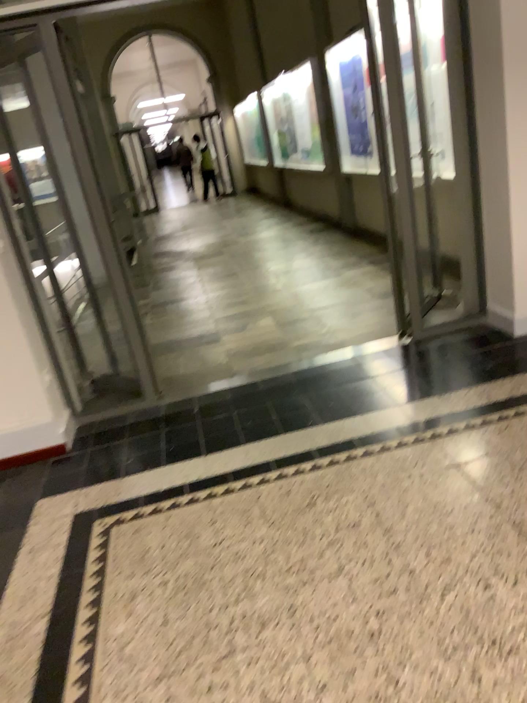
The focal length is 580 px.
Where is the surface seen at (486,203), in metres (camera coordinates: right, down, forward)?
(1.32, -0.83, 3.43)

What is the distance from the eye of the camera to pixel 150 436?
10.3ft

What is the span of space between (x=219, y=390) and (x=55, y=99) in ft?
5.92

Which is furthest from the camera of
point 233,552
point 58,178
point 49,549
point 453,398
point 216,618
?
point 58,178

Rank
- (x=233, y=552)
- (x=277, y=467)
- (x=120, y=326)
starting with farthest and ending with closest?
(x=120, y=326), (x=277, y=467), (x=233, y=552)

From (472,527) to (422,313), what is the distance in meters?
2.29

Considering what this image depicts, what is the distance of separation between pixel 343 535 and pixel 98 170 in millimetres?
2324

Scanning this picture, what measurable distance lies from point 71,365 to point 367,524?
209 cm

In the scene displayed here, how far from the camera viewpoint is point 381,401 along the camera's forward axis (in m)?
3.08

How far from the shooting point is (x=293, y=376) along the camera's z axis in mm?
3508

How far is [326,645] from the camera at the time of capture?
1.68 m

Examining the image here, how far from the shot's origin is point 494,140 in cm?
322

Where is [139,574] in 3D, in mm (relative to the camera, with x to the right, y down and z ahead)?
(-445, 837, 2123)

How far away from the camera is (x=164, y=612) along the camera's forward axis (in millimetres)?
1921

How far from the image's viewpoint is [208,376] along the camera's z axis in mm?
3924

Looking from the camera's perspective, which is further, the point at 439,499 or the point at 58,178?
the point at 58,178

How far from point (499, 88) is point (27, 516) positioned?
3.15 metres

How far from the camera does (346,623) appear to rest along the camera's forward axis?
1.74 m

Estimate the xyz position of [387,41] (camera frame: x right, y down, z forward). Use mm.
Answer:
(710, -1721, 3320)

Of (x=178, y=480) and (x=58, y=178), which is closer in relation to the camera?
(x=178, y=480)

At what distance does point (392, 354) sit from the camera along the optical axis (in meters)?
3.60

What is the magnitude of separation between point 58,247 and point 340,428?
6.57ft

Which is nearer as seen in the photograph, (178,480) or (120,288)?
(178,480)
